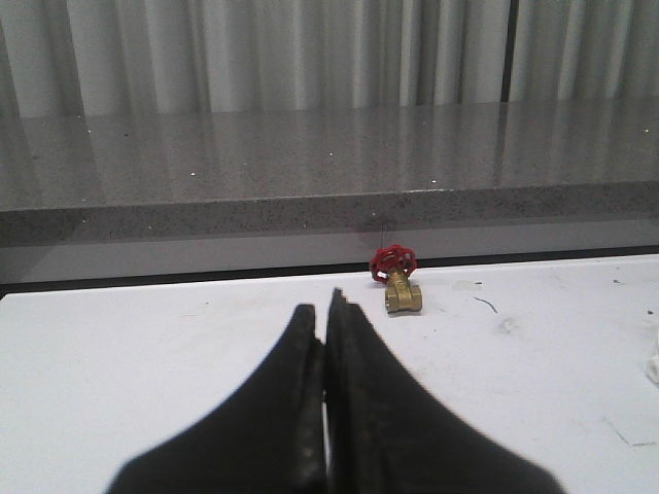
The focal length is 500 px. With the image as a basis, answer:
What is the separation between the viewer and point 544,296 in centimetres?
52.2

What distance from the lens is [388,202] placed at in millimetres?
559

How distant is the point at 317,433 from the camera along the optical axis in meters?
0.074

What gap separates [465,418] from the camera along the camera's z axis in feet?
1.202

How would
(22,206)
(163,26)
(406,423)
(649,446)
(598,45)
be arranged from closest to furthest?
(406,423)
(649,446)
(22,206)
(163,26)
(598,45)

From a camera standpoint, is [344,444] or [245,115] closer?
[344,444]

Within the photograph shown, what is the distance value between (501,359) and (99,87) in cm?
100.1

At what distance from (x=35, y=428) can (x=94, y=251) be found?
233 millimetres

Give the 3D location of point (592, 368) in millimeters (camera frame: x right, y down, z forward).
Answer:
(213, 118, 413)

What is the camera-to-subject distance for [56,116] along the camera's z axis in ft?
3.654

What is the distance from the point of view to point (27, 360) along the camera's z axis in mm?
445

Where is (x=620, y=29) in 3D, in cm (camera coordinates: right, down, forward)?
(64.9, -43.6, 113.7)

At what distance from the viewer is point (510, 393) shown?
389mm

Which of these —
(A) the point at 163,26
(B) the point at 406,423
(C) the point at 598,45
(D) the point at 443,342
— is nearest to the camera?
(B) the point at 406,423

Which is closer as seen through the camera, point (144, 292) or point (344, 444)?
point (344, 444)

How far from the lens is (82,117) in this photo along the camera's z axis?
3.605ft

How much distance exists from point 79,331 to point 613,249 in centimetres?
60.0

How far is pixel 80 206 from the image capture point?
0.541 metres

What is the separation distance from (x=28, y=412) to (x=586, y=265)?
0.571m

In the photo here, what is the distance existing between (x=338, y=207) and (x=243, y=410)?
1.602 feet

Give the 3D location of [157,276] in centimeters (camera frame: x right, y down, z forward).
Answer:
(-19.9, 6.0, 58.3)

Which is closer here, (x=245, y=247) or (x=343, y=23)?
(x=245, y=247)

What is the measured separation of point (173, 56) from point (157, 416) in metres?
0.902
